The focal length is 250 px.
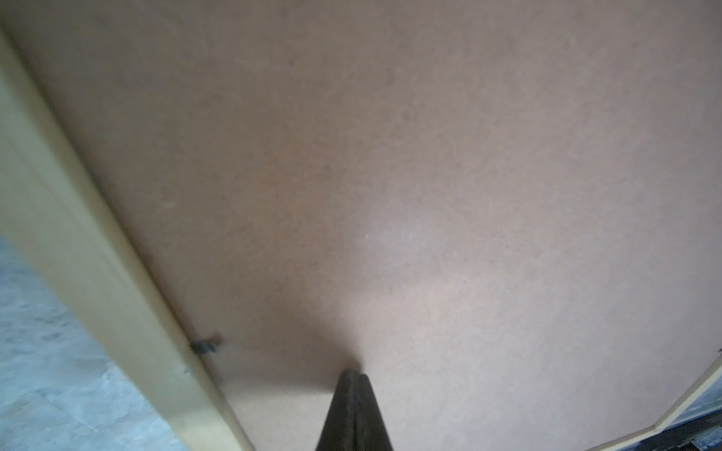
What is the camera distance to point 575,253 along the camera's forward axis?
9.2cm

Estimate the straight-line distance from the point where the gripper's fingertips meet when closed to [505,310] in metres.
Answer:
0.067

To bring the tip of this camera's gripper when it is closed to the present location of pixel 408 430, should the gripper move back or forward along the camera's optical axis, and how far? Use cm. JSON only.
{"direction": "forward", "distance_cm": 3.2}

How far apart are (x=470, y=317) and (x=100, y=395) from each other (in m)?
0.133

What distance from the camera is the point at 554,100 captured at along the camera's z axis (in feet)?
0.205

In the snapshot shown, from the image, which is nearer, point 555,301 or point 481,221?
point 481,221

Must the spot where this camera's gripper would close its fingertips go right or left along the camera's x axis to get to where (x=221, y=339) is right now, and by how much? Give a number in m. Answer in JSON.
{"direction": "left", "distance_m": 0.038}

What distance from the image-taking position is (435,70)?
5.4 centimetres

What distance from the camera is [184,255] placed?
0.062 m

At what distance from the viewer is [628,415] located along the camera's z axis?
0.593ft

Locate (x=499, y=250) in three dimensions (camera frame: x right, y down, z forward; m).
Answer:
(0.049, 0.004, 0.082)

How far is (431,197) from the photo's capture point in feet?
0.222

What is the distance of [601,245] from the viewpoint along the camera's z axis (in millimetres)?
92

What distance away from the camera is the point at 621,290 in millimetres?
109

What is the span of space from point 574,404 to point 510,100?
0.185 meters

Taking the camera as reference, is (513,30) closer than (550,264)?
Yes

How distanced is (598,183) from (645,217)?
0.032 m

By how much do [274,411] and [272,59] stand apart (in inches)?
4.23

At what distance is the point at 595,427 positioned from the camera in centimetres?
18.1

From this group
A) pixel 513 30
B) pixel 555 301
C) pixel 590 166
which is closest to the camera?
pixel 513 30

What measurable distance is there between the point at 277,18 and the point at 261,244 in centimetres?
4.4

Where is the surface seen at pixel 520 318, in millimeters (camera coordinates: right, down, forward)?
(70, 31, 103)

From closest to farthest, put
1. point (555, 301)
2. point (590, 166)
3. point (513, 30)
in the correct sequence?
point (513, 30)
point (590, 166)
point (555, 301)

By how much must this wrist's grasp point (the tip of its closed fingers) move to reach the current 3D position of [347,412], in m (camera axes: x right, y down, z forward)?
(0.000, -0.005, -0.023)

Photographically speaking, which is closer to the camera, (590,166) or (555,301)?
(590,166)

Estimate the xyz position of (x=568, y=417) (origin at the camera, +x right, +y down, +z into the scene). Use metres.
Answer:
(0.141, 0.107, 0.161)

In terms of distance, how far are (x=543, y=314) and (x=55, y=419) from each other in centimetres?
18.5
